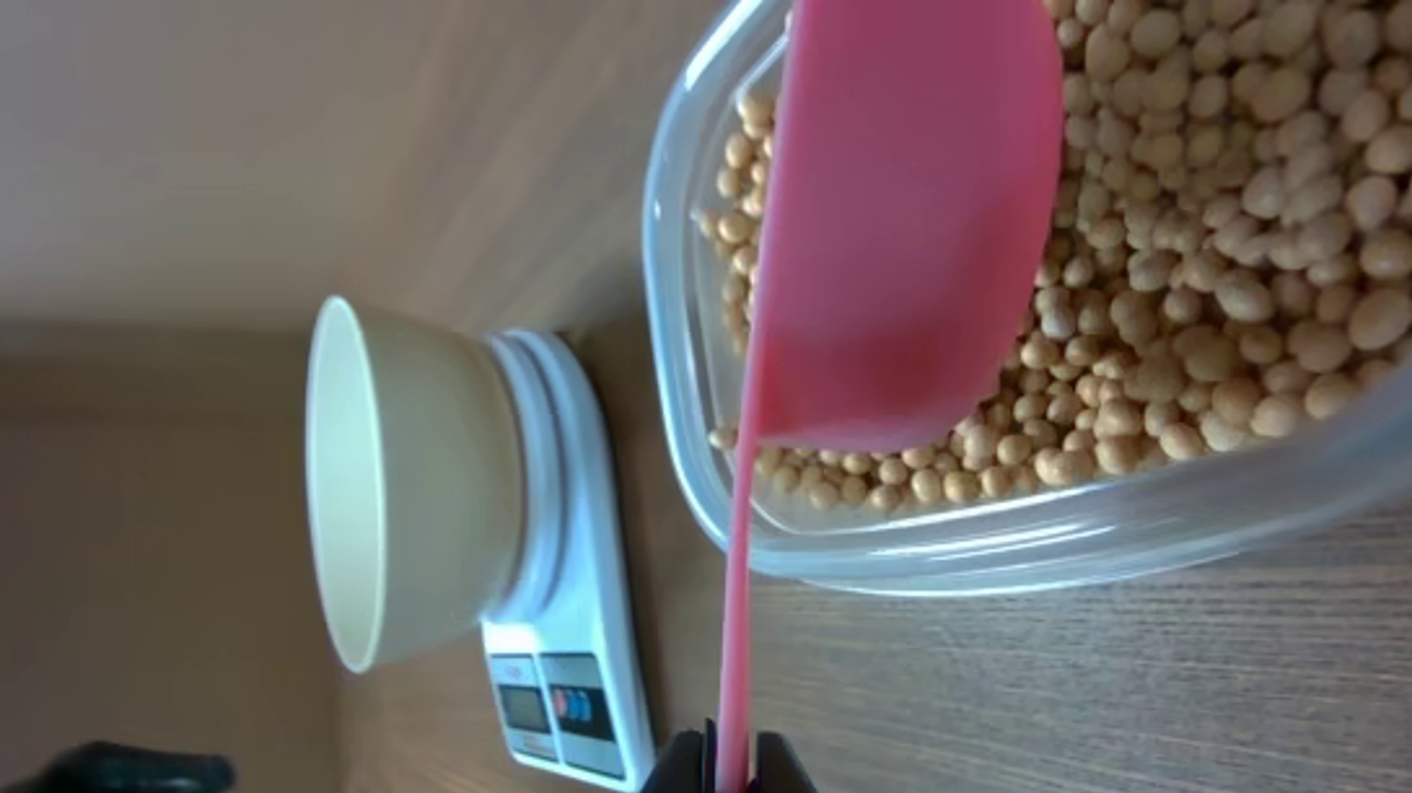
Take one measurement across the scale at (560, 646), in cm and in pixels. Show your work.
Physical size ≈ 20.9 cm
Edges: (514, 331), (580, 777)
Size in the image = √((580 − 514)² + (777 − 331)²) = 451 px
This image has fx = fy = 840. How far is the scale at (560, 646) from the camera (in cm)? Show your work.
Depth = focal length × physical size ÷ size in the image = 840 × 20.9 ÷ 451 = 38.9 cm
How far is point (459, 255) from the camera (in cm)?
55.0
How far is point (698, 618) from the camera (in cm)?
32.6
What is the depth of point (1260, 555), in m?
0.16
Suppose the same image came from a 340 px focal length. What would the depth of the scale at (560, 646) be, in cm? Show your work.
Depth = focal length × physical size ÷ size in the image = 340 × 20.9 ÷ 451 = 15.8 cm
